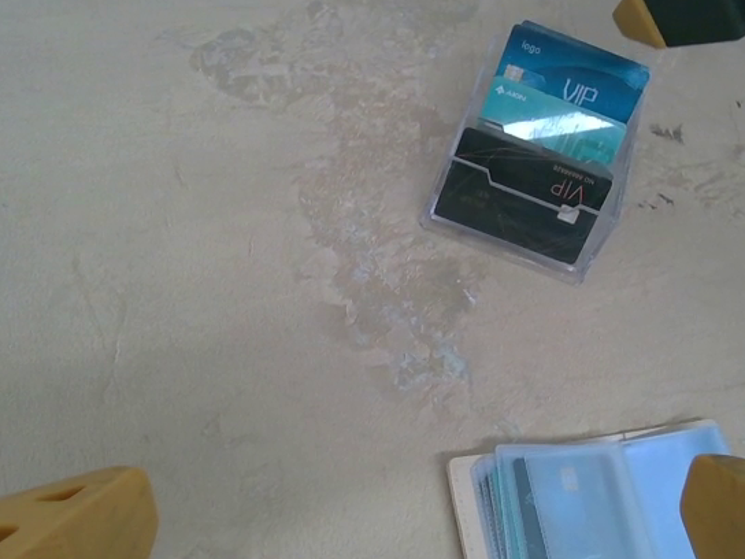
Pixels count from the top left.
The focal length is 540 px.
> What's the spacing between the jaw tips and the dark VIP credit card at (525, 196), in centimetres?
23.9
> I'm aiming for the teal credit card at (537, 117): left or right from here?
right
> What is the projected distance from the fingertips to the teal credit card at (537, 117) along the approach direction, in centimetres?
26.4
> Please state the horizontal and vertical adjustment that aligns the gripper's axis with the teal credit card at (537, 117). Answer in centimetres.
right by 7.5, up by 2.4
